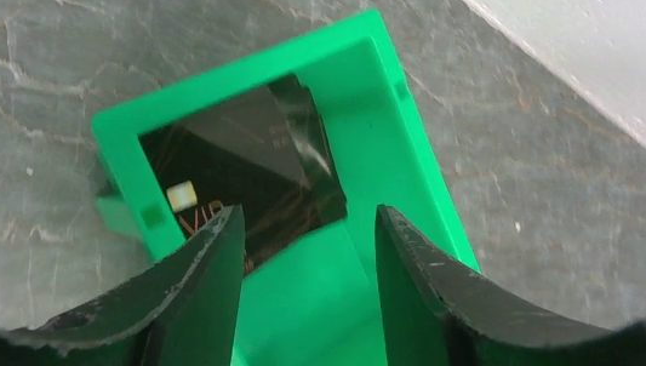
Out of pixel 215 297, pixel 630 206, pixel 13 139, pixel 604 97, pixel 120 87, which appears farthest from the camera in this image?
pixel 630 206

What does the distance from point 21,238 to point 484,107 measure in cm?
28.1

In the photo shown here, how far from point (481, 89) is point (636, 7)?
4.00 inches

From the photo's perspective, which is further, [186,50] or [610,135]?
[610,135]

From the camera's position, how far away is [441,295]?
8.7 cm

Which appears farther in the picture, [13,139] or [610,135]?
[610,135]

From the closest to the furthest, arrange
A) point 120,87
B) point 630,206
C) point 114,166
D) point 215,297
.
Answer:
point 215,297
point 114,166
point 120,87
point 630,206

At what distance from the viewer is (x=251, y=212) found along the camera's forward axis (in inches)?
9.10

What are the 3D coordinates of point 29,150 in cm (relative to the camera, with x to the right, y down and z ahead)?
(-11.9, -1.3, 21.0)

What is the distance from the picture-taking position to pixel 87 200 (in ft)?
0.728

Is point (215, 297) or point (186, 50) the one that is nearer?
point (215, 297)

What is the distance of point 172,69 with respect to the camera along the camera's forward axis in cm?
24.2

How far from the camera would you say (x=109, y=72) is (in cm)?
22.7

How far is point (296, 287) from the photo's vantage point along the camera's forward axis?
0.262 m

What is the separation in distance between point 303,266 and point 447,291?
0.588 feet

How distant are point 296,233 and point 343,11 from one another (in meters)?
0.133

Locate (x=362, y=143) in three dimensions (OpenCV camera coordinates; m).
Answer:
(0.018, -0.018, 0.240)

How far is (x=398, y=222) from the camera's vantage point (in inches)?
5.14

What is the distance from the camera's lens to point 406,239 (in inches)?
4.61

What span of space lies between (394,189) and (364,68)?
0.057m

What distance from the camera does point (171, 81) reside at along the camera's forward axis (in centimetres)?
24.1

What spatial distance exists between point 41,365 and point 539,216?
384 millimetres

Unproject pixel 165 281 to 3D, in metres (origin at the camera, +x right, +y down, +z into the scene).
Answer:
(-0.028, 0.017, 0.092)
